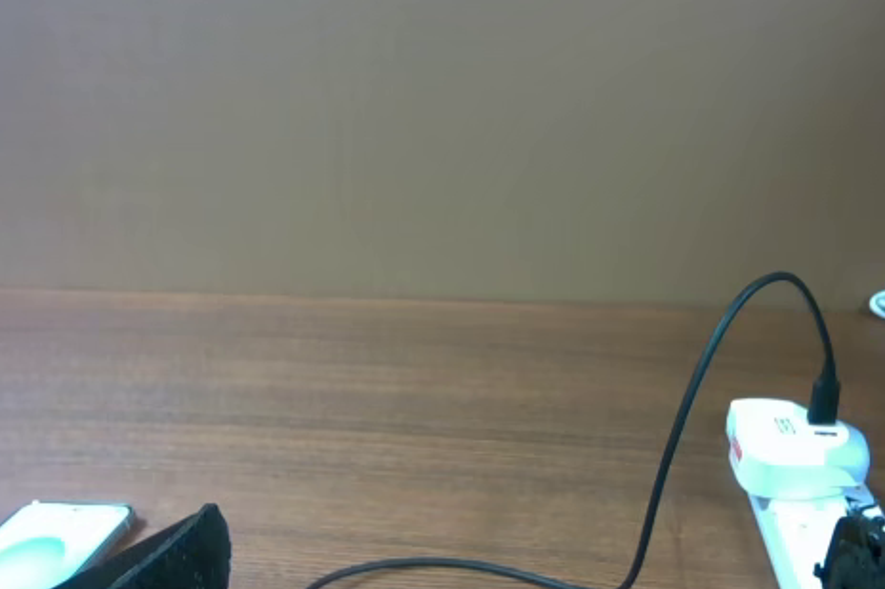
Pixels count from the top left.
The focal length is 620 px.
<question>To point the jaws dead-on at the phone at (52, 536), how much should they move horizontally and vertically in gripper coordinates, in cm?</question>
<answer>25.9 left, 17.5 down</answer>
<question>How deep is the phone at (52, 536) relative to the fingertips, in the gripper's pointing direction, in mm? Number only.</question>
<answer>180</answer>
